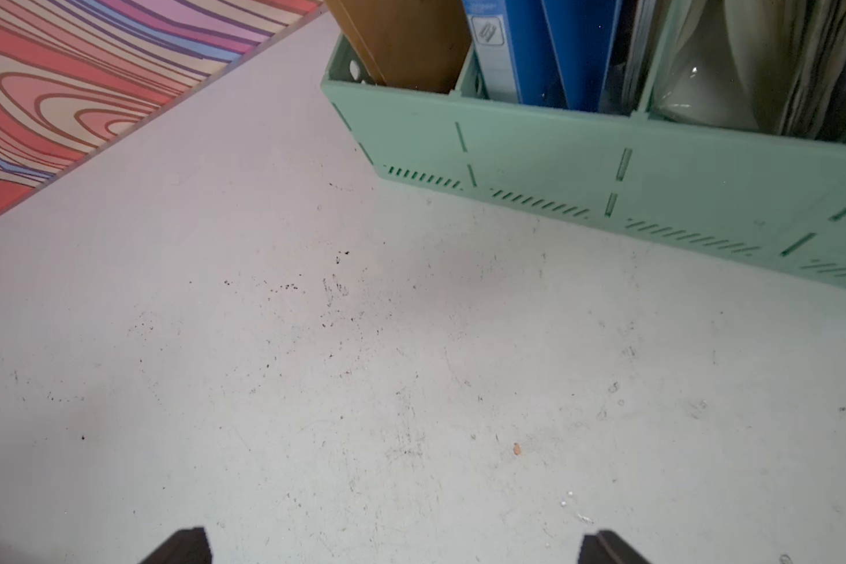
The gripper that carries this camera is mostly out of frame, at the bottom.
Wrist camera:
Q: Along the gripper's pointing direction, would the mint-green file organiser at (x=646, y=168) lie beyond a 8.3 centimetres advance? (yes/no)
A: yes
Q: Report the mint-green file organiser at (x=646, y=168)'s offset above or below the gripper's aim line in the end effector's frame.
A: 7.2 centimetres up
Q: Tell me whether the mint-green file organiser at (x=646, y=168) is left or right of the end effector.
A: right
